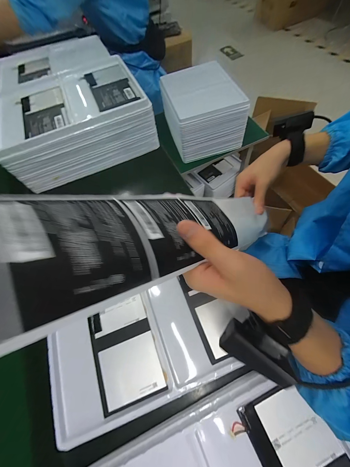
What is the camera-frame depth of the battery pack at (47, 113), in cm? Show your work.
Opposite edges: (22, 118), (64, 106)
Physical span across the line of sight ≈ 9.5 cm
Apparent span = √((64 − 22)² + (118 − 106)²) = 44 px
Focal length ≈ 190 px
Depth = focal length × physical span ÷ apparent span = 190 × 9.5 ÷ 44 = 41.0 cm
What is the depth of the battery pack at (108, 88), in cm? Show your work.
Opposite edges: (103, 68), (121, 106)
Physical span across the line of sight ≈ 9.5 cm
Apparent span = √((121 − 103)² + (106 − 68)²) = 42 px
Depth = focal length × physical span ÷ apparent span = 190 × 9.5 ÷ 42 = 43.0 cm
